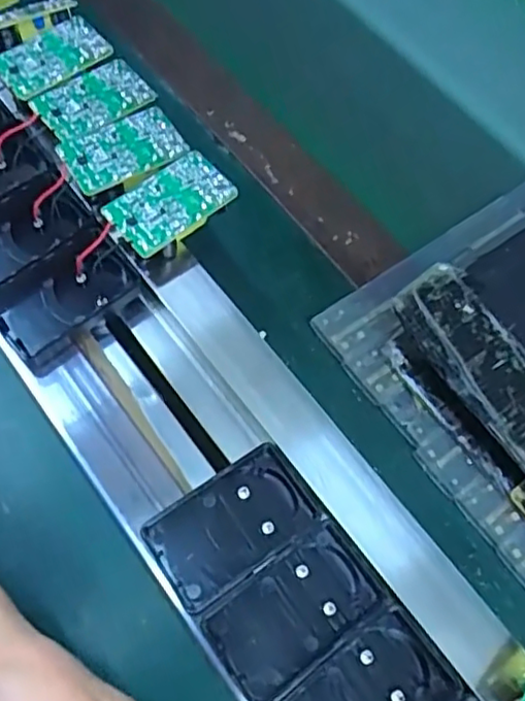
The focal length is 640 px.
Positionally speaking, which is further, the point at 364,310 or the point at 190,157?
the point at 364,310

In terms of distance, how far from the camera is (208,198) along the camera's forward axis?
33.7 cm

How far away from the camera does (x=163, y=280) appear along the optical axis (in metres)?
0.358

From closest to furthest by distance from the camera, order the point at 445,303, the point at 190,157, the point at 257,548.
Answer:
1. the point at 257,548
2. the point at 190,157
3. the point at 445,303

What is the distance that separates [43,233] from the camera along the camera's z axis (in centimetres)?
35.8

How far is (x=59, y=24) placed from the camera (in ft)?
1.218

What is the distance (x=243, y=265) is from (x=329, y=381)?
0.334 ft

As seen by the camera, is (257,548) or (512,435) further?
(512,435)

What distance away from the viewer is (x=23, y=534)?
34.6cm

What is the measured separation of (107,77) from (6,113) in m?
0.064

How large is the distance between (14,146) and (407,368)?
26.3 cm

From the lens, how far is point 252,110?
476 mm

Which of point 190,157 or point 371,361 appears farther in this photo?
point 371,361

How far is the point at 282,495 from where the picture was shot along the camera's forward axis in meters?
0.307

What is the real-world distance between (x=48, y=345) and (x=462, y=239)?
288mm

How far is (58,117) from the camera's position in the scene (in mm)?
347

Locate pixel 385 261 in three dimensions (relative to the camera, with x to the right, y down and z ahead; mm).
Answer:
(82, -60, 438)

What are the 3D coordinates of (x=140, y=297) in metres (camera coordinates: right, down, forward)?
(-0.064, -0.028, 0.337)

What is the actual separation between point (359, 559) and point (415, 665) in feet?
0.164

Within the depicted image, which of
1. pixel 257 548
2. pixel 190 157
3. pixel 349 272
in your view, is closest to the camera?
pixel 257 548

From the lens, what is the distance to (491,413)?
35.6cm

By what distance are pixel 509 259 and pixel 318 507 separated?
0.686ft

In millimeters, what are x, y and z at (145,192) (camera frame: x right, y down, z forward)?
(-61, -83, 332)
